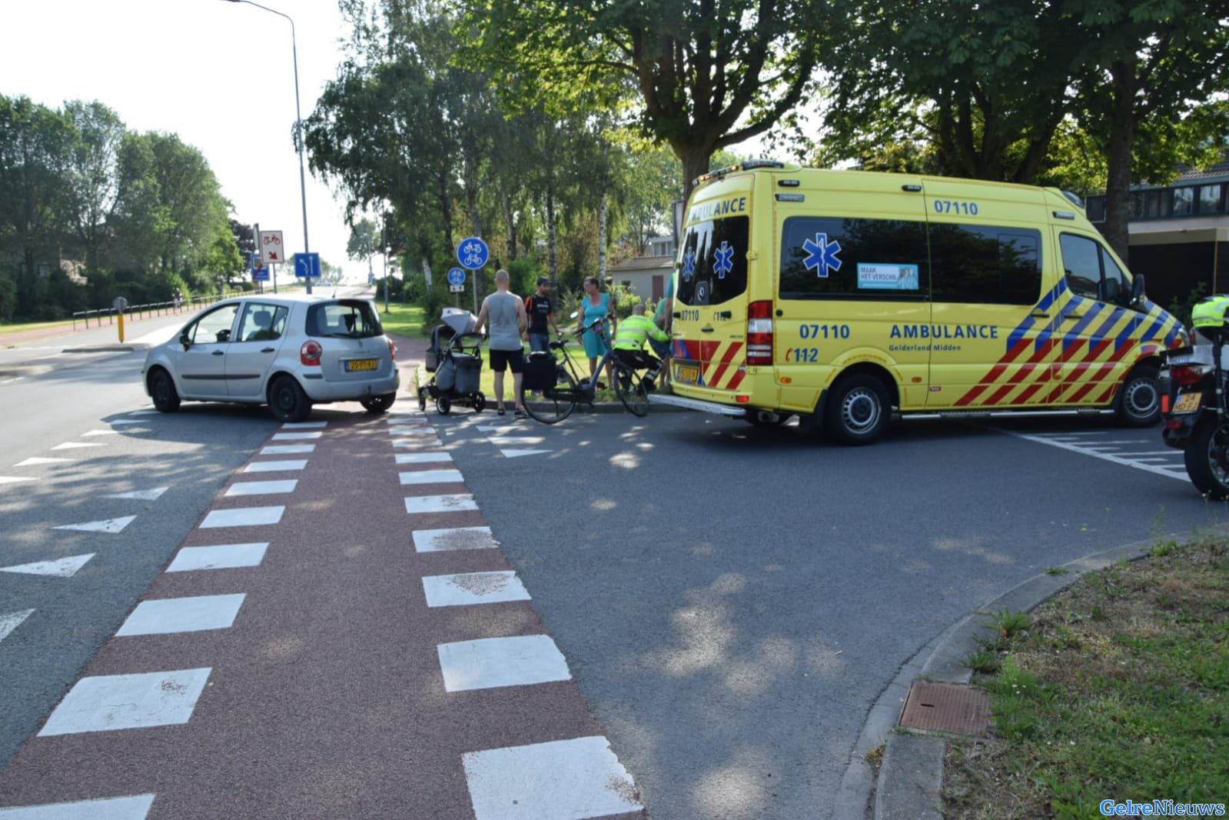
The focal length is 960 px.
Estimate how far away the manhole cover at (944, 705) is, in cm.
377.5
